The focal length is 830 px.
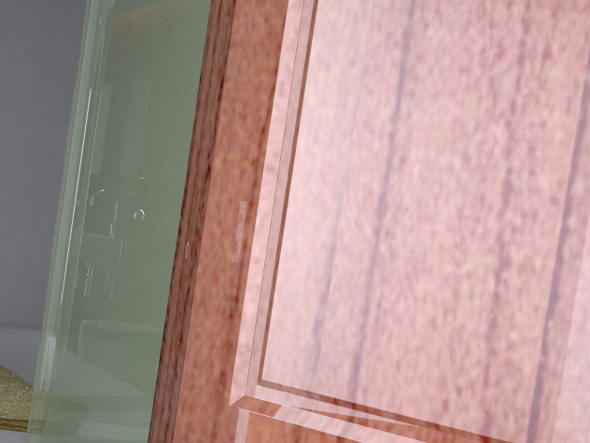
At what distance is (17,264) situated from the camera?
371cm

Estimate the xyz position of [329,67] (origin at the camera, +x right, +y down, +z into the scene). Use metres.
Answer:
(0.04, -0.20, 1.09)

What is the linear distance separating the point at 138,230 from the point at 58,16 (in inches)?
93.3

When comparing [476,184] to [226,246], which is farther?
[226,246]

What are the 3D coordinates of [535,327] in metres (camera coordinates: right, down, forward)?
(0.27, 0.12, 0.93)

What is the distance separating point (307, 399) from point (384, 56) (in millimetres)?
450

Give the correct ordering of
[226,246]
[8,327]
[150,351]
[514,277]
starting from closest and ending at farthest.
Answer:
[514,277] → [226,246] → [150,351] → [8,327]

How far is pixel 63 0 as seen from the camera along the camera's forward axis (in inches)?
148

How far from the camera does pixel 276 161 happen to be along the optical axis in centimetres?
112

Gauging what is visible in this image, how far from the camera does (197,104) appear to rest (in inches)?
52.5

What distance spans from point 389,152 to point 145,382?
0.78m

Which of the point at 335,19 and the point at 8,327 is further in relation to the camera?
the point at 8,327

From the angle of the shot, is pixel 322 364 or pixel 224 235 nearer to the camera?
pixel 322 364

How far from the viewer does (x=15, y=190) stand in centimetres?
369

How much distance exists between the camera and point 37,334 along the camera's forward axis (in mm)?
3629

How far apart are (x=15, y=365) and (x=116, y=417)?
2079 mm

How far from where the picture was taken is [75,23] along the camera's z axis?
3.79 meters

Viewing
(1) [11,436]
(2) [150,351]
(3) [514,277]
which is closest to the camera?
(3) [514,277]

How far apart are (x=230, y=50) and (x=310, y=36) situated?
0.12m

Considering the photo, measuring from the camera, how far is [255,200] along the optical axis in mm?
1123

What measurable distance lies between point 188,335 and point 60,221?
925 millimetres

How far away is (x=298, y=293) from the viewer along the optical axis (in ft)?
3.56

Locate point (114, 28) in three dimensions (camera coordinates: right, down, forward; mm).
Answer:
(-407, -434, 1916)
